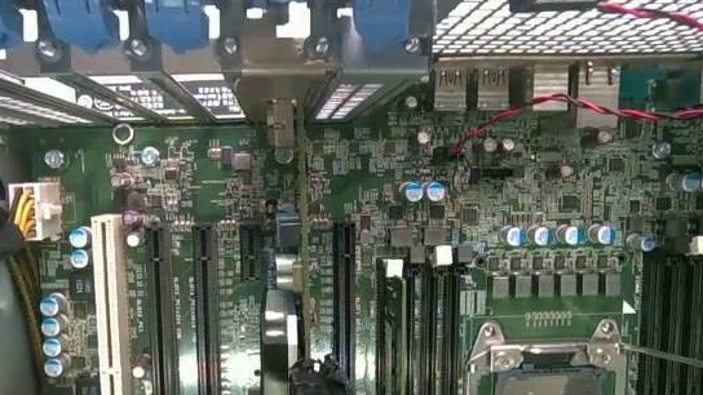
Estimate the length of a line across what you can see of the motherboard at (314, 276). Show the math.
Physical size ≈ 27.6 cm
Edges: (42, 266), (646, 290)
Apparent size = sqrt((646 - 42)^2 + (290 - 266)^2) = 604 px
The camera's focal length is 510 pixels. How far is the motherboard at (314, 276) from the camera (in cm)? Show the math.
Distance from the camera = focal length * physical size / apparent size = 510 * 27.6 / 604 = 23.3 cm
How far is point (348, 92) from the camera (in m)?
0.143
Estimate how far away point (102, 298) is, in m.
0.216
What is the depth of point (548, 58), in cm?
18.8
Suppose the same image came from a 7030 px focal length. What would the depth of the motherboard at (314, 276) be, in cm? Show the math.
Distance from the camera = focal length * physical size / apparent size = 7030 * 27.6 / 604 = 321.2 cm
